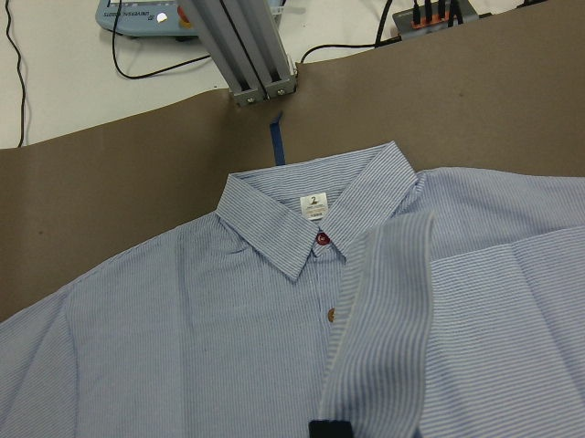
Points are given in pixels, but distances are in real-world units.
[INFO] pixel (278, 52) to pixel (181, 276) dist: 230 mm
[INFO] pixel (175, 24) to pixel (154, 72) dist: 75 mm
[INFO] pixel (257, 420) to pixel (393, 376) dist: 203 mm
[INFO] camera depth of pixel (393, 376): 197 mm
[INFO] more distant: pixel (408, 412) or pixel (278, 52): pixel (278, 52)
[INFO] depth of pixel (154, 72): 631 mm
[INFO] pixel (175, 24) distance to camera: 610 mm
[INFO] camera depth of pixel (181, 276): 412 mm
